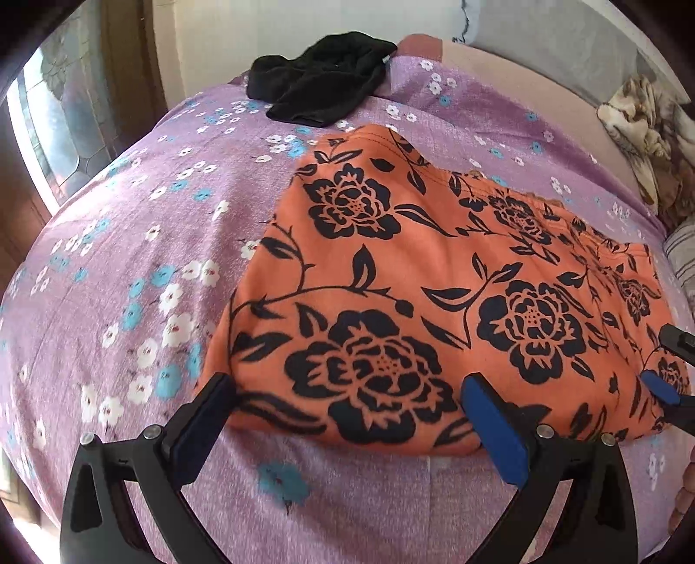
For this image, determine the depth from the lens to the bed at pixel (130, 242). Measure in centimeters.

I'd say 19.2 centimeters.

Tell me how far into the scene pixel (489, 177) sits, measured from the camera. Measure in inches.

It's 11.6 inches away.

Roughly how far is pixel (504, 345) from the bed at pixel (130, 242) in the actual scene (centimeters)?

I'd say 31.4 centimeters.

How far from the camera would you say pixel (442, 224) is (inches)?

It's 7.2 inches away.

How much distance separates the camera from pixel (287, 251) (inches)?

About 6.2 inches from the camera.

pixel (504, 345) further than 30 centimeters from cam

No.

